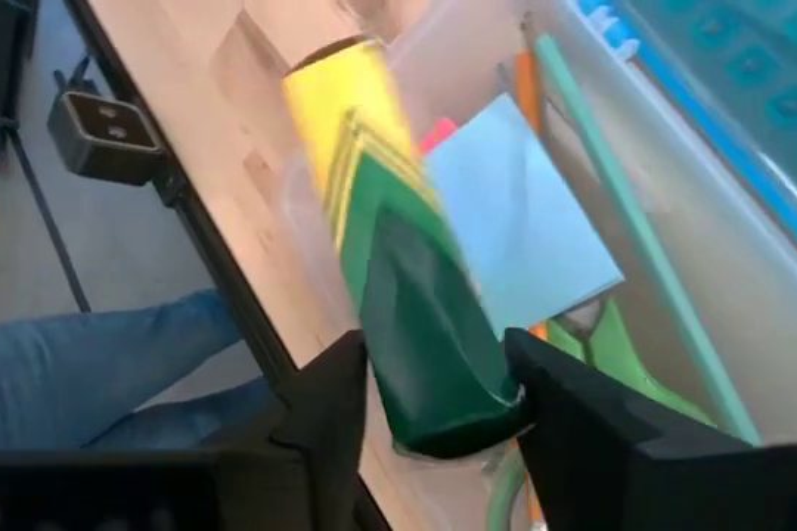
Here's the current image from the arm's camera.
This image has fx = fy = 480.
Query: If I flick the light blue notepad sideways toward whichever left-or-right border of the image is closest, does it go right or left?
Result: Right.
Query: Would rotating the camera to the left push the light blue notepad further from the centre of view?
Result: Yes.
